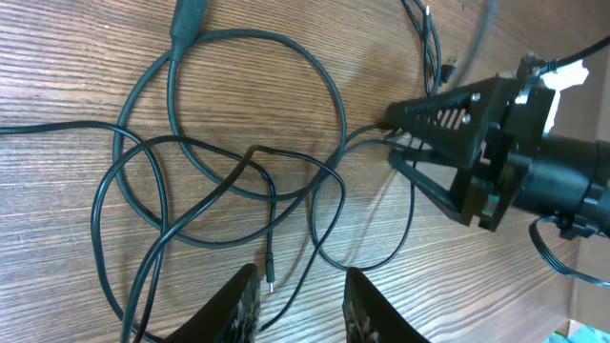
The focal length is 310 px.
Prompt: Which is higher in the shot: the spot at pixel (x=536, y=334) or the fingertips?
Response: the fingertips

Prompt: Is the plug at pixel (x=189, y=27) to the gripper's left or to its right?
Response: left

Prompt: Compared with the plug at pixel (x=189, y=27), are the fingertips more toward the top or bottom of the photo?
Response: bottom

